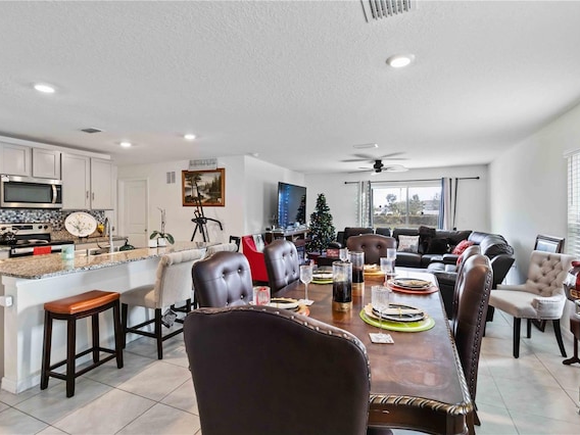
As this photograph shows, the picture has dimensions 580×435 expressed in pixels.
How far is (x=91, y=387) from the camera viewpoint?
235cm

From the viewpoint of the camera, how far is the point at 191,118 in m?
3.46

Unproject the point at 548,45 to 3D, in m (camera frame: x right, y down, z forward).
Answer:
(1.61, -1.07, 2.01)

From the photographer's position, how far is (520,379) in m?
2.55

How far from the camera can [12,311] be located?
2.28 metres

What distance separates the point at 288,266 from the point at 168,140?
9.64 feet

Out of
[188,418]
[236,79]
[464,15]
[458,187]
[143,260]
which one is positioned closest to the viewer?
[464,15]

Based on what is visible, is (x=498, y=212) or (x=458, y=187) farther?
(x=458, y=187)

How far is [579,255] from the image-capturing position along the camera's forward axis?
10.6 feet

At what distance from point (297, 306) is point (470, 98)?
100 inches

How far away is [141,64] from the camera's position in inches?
85.6

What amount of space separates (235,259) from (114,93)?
1.90m

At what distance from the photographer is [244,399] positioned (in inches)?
32.9

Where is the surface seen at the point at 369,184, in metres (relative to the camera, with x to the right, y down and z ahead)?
(2.08, -0.88, 8.39)

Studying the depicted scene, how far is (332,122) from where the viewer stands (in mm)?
3649

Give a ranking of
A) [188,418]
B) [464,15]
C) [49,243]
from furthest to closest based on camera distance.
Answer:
1. [49,243]
2. [188,418]
3. [464,15]

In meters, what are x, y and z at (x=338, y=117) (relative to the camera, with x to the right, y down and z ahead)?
(0.53, -1.10, 3.49)

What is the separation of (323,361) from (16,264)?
2831mm

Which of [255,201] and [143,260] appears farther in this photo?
[255,201]

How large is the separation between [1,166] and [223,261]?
4.01 m

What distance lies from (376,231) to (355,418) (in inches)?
269

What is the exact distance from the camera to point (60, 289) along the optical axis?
2.54 m

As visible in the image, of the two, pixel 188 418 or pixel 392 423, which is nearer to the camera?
pixel 392 423
